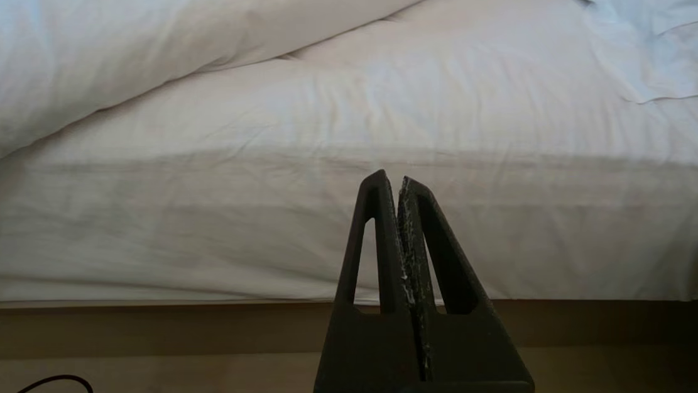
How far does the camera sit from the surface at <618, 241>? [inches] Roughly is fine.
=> 18 inches
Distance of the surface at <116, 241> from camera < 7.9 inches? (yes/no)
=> No
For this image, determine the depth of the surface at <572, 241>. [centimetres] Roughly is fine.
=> 45 centimetres
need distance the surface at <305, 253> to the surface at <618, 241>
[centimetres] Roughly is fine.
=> 36 centimetres
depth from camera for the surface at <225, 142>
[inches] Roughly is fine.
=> 17 inches
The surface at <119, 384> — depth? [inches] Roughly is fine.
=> 28 inches
